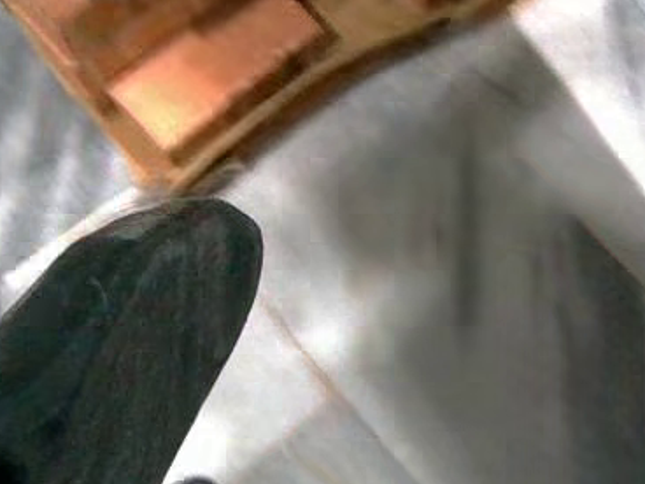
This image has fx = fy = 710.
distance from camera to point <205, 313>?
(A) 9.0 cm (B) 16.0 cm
A
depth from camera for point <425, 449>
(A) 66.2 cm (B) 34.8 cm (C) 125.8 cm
A
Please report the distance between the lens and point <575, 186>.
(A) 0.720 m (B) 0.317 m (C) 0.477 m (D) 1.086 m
A
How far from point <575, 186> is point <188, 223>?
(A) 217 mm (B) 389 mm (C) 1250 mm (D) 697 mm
D
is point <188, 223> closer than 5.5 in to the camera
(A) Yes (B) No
A
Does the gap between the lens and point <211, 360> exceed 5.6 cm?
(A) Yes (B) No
A
